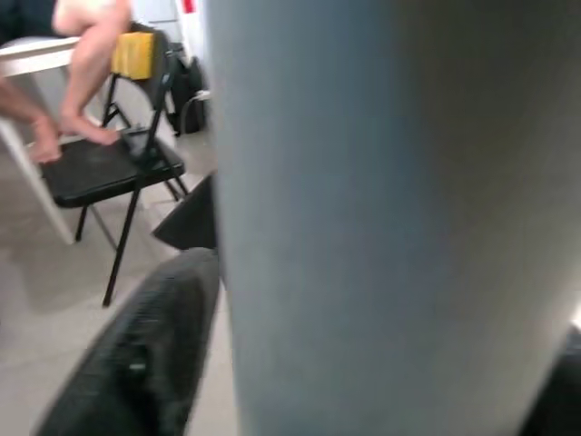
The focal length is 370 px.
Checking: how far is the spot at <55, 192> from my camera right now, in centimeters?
approximately 100.1 centimeters
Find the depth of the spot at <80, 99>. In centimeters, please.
approximately 117.4 centimeters
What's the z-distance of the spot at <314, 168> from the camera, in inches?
approximately 1.7 inches
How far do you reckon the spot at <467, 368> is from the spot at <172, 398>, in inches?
approximately 2.0 inches
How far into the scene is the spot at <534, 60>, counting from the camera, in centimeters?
approximately 3.7 centimeters
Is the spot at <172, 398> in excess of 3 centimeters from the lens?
yes
